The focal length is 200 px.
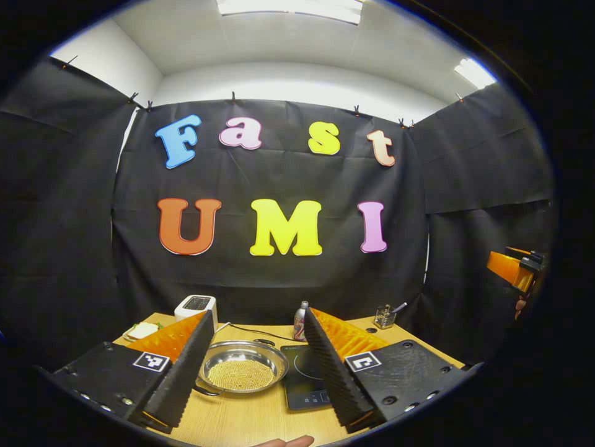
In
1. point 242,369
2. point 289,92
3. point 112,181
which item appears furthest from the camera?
point 289,92

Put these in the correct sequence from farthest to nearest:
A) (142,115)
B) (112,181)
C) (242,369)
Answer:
(142,115) → (112,181) → (242,369)

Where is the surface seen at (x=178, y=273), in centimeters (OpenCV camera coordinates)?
(-53.3, 26.0, 75.3)

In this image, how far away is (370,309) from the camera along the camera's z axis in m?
0.892

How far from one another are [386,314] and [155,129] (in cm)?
146.2

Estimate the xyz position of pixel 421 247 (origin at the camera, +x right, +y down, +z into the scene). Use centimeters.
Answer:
(67.6, 13.6, 91.0)

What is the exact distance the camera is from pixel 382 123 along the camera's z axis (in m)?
1.084

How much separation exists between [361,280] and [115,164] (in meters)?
1.384

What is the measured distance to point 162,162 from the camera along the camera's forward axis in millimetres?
758

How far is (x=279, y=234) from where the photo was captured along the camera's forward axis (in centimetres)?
90.6

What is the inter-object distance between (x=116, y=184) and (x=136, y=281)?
1.822ft

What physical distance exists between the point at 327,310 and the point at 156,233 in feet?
3.070

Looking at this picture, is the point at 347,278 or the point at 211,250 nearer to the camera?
the point at 211,250

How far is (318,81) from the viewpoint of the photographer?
3.436 feet

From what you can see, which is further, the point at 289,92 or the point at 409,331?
the point at 289,92

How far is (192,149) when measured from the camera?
807mm

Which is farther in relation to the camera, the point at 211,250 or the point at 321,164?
the point at 321,164

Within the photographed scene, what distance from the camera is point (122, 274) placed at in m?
0.621

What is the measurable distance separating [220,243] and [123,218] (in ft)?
1.642

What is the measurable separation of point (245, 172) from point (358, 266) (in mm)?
762

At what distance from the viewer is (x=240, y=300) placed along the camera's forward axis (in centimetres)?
81.6

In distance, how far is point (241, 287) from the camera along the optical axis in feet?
2.712

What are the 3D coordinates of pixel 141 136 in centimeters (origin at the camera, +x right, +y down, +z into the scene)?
(-79.9, -54.6, 70.9)
